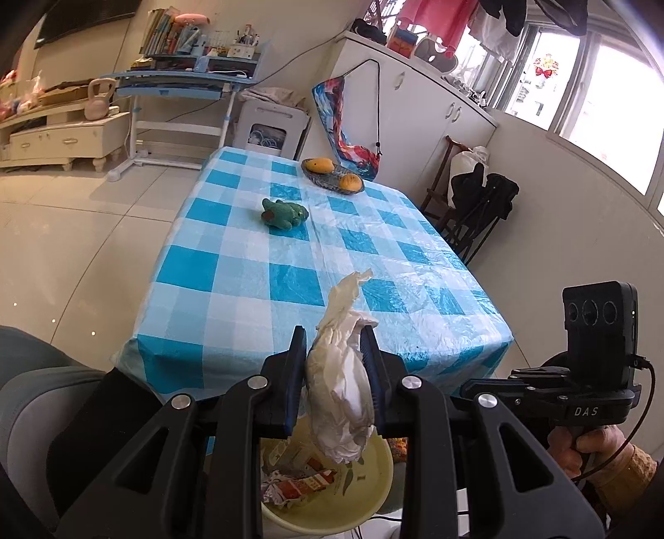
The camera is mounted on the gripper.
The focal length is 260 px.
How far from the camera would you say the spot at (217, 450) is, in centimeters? Approx. 4.8 centimeters
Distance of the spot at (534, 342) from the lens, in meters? Approx. 1.023 meters
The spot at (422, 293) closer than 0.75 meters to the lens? Yes
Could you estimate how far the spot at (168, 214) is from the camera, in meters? Approx. 0.948 meters
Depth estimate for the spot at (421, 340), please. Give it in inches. Approx. 10.5 inches
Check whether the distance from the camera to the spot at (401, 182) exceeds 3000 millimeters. No
